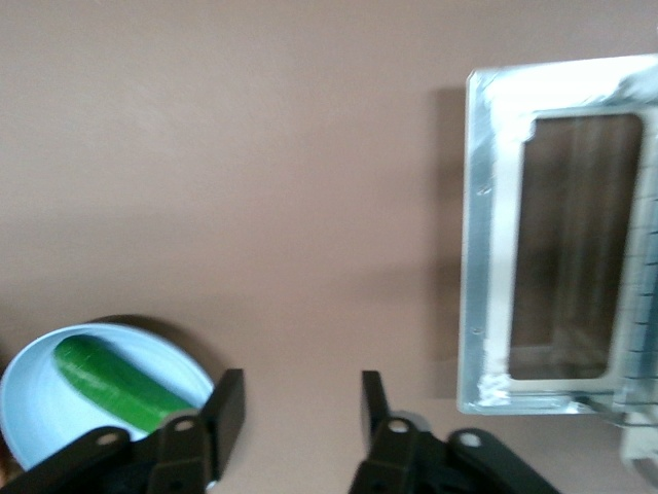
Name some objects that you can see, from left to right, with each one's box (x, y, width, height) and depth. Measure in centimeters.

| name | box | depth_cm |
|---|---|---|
| light blue bowl | [0, 323, 213, 146] | 39.2 |
| green cucumber | [53, 336, 139, 97] | 35.1 |

